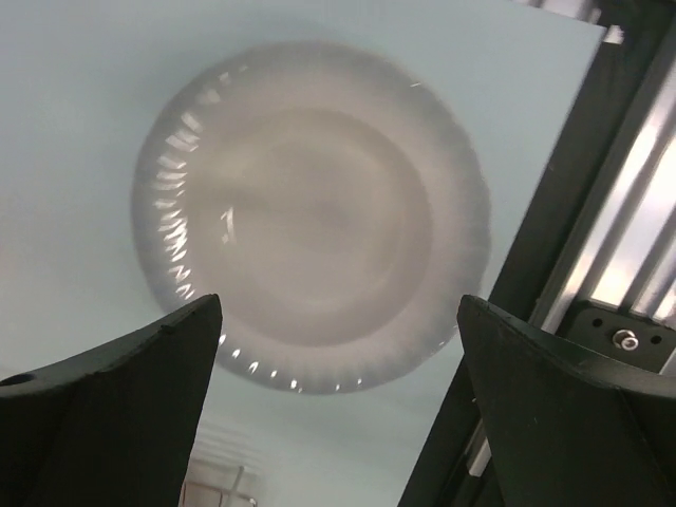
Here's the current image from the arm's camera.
> Could you estimate how far the white plate at (313, 217) is from the camera?
10.5 in
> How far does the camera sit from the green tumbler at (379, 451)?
Not in view
> What distance is the spot at pixel (512, 307) from the camera at?
11.4 in
> How far back from the lens is the spot at pixel (383, 95)?
8.7 in
